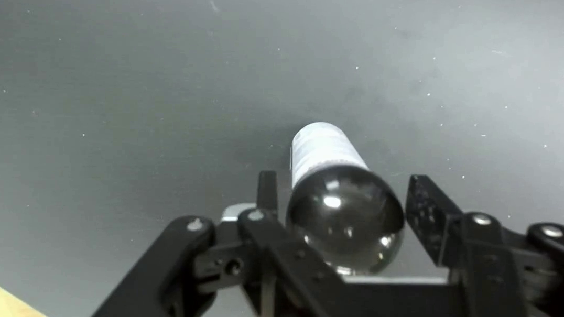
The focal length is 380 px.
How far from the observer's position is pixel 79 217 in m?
0.372

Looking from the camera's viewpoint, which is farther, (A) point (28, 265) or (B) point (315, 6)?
(A) point (28, 265)

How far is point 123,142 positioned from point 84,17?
112mm

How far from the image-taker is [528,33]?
0.317 m

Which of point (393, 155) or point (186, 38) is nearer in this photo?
point (186, 38)

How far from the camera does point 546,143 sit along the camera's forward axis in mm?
340

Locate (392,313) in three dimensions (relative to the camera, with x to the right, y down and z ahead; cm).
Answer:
(2.4, 3.4, 8.6)

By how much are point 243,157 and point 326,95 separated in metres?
0.094

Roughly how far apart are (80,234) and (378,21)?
1.120 ft

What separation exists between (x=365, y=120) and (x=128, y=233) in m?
0.251

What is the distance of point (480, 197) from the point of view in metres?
0.355

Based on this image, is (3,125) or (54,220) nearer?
(3,125)

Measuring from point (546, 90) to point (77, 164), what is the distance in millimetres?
422

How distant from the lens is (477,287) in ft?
0.282

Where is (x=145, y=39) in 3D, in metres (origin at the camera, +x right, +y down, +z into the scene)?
(-0.117, -0.103, 0.327)

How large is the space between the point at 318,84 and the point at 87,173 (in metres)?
0.231

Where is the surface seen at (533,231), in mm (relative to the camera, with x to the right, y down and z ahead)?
(77, 22, 119)

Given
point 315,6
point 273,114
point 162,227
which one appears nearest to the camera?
point 315,6

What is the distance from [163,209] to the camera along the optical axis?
367 mm

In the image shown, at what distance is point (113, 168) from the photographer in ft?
1.175

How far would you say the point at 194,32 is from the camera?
32.4cm

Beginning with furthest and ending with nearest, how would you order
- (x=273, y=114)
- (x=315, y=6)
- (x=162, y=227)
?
1. (x=162, y=227)
2. (x=273, y=114)
3. (x=315, y=6)

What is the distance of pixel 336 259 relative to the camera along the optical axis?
0.167 m
